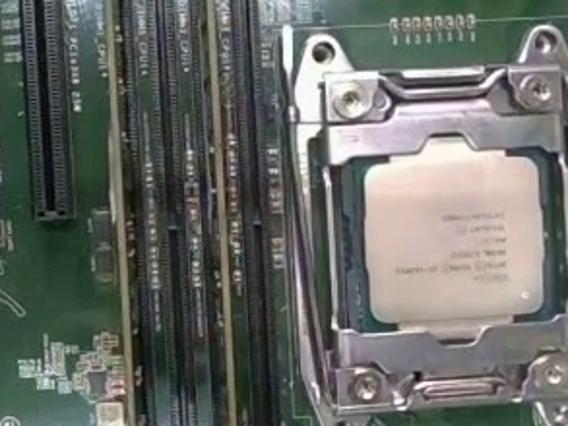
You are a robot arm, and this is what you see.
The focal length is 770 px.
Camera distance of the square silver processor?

18.5 centimetres.

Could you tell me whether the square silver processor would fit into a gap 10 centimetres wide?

yes

